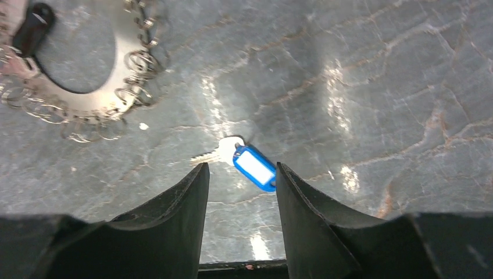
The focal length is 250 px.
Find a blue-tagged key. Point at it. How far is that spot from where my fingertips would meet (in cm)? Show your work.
Where the fingertips would meet: at (241, 169), depth: about 14.9 cm
Blue-tagged key: at (252, 165), depth: about 20.4 cm
Forward = object depth - fingertip depth = 20.4 - 14.9 = 5.5 cm
Right of the fingertips: about 0.8 cm
Down from the fingertips: about 0.3 cm
Straight-line distance = sqrt(forward^2 + right^2 + down^2) = sqrt(5.5^2 + 0.8^2 + 0.3^2) = 5.6 cm
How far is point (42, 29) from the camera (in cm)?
20.1
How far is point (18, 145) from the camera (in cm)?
25.3
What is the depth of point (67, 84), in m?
0.219
